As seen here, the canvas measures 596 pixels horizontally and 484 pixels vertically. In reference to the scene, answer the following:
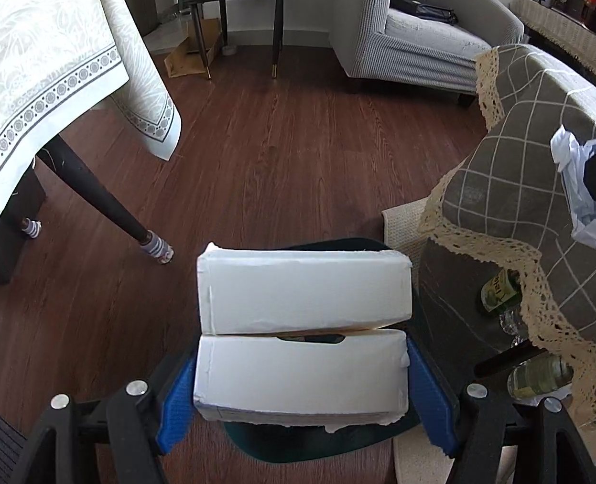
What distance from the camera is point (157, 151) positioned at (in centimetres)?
37.8

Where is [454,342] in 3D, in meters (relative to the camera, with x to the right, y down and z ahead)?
(0.257, 0.164, 0.414)

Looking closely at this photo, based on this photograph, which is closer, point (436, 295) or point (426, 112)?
point (436, 295)

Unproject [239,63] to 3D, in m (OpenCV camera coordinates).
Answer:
(-0.289, -0.869, 1.220)

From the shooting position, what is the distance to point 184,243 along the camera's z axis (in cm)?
65.5

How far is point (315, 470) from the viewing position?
404mm

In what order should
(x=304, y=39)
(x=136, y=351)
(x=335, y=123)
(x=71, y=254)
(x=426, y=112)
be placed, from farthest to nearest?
(x=304, y=39)
(x=426, y=112)
(x=335, y=123)
(x=71, y=254)
(x=136, y=351)

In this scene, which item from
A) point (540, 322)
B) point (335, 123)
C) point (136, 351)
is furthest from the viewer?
point (335, 123)

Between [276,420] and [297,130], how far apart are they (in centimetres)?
91.4

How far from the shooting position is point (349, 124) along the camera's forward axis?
3.046ft

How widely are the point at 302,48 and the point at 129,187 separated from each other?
1.17 metres

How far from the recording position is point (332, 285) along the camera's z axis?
95 mm

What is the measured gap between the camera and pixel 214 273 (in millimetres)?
92

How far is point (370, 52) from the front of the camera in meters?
0.84

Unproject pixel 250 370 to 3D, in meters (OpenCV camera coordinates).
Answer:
(-0.015, 0.041, 0.086)

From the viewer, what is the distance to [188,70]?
3.740 ft

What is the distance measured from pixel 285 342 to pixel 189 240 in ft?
2.04

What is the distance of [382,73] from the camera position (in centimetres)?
91.7

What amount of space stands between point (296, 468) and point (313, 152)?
0.79 m

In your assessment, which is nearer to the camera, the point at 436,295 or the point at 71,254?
the point at 436,295

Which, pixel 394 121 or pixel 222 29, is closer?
pixel 394 121

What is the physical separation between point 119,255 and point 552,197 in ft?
2.62

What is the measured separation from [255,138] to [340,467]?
0.88 metres
